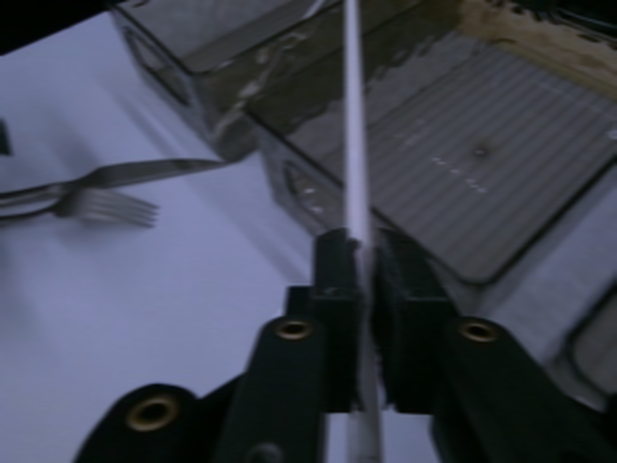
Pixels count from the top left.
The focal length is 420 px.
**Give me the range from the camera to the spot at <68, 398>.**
Roughly 221 mm.

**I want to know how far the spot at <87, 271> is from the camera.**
Roughly 266 mm.

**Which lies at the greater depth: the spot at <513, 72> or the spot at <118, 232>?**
The spot at <513, 72>.

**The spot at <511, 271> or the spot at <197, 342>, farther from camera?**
The spot at <197, 342>.

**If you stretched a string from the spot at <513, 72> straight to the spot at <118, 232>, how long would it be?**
Roughly 320 mm.

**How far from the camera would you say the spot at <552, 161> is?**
Roughly 273 mm.

